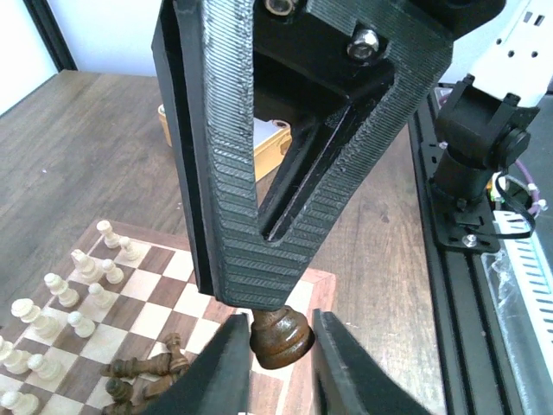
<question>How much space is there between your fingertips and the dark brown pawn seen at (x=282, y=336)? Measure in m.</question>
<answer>0.011 m</answer>
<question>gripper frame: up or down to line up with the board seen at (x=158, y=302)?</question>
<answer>down</answer>
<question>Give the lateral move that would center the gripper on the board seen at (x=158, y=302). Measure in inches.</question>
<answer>left 4.6 in</answer>
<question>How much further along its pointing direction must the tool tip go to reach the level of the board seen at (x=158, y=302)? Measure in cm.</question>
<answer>18.5 cm</answer>
